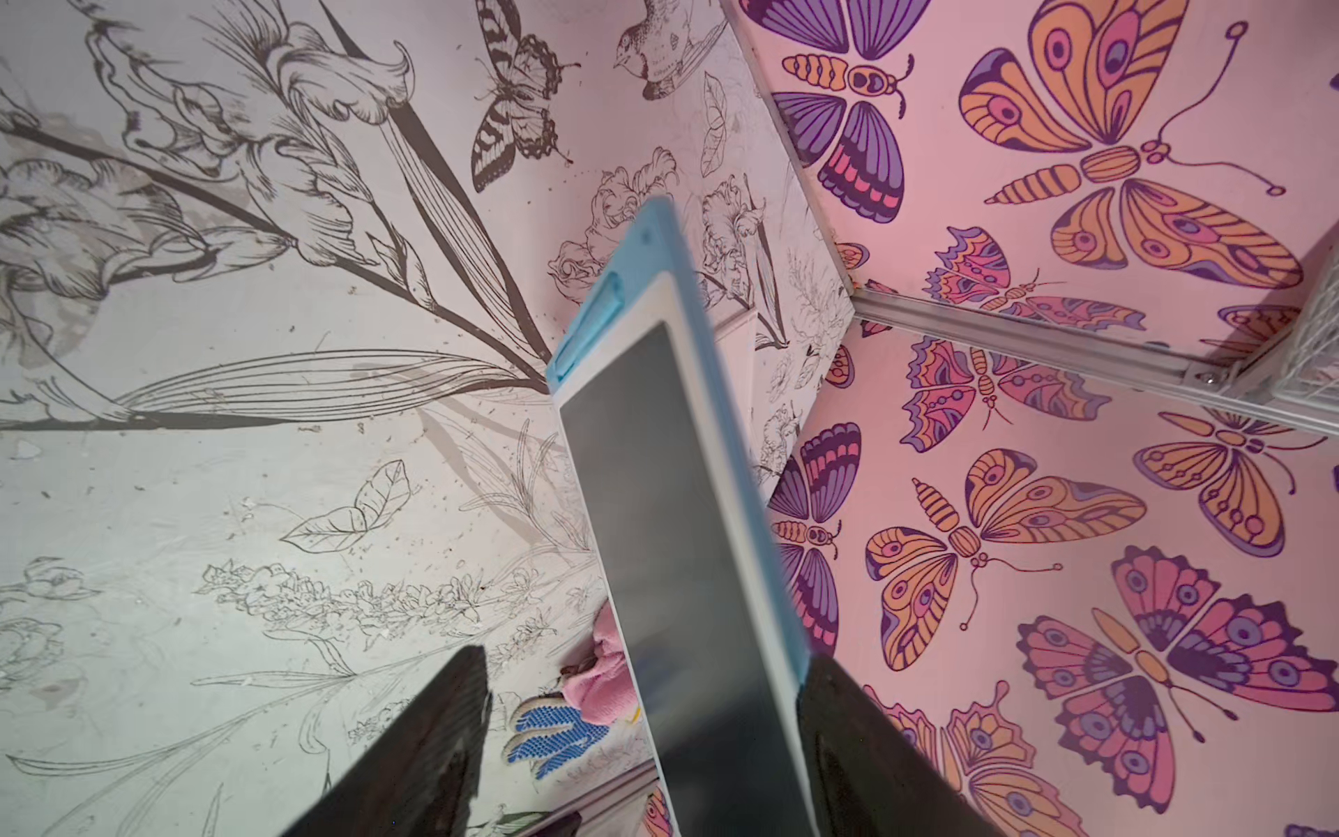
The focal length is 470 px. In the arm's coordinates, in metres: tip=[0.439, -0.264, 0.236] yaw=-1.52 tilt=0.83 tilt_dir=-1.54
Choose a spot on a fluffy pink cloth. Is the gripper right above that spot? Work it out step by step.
Fluffy pink cloth: pixel (602, 692)
Where the gripper would land: (315, 372)
Offset right in the picture ~ 0.132 m
Offset up in the picture ~ -0.346 m
Picture right, in the arm's axes = (cos(yaw), sin(yaw)) = (cos(-1.52), sin(-1.52)) = (0.051, -0.999)
Picture up, in the arm's axes = (-sin(yaw), cos(yaw)) = (0.999, 0.051)
Move = offset right * picture right + offset up * picture up = 0.132 * (0.051, -0.999) + (-0.346) * (0.999, 0.051) = (-0.339, -0.150) m
New position = tip + move = (0.439, -0.264) + (-0.339, -0.150) = (0.100, -0.414) m
Length of the move = sqrt((-0.339)**2 + (-0.150)**2) = 0.371 m
Lined up (within 0.02 m)? 0.371 >= 0.02, so no
